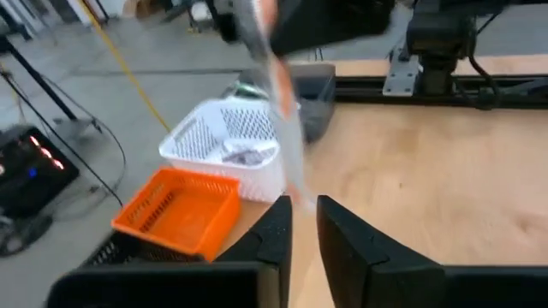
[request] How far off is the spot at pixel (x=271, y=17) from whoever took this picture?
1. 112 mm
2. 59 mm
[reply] 1
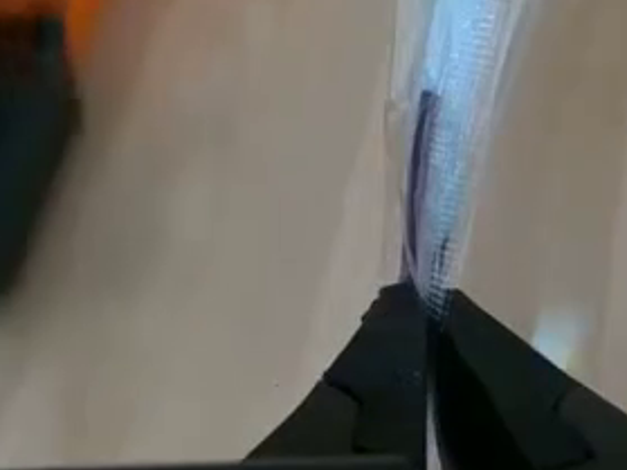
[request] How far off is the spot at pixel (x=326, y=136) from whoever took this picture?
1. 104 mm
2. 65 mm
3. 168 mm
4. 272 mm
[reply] 4
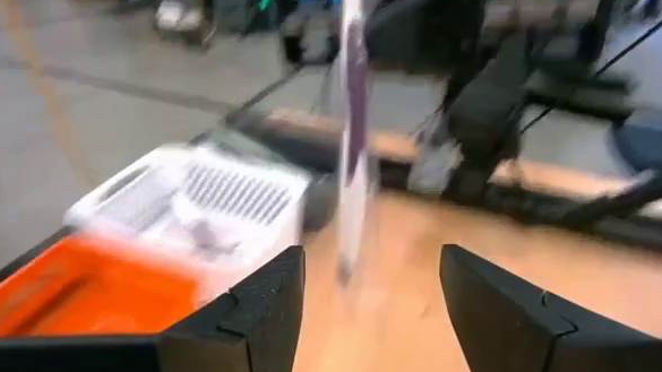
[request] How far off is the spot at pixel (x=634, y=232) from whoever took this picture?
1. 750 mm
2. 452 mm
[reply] 2
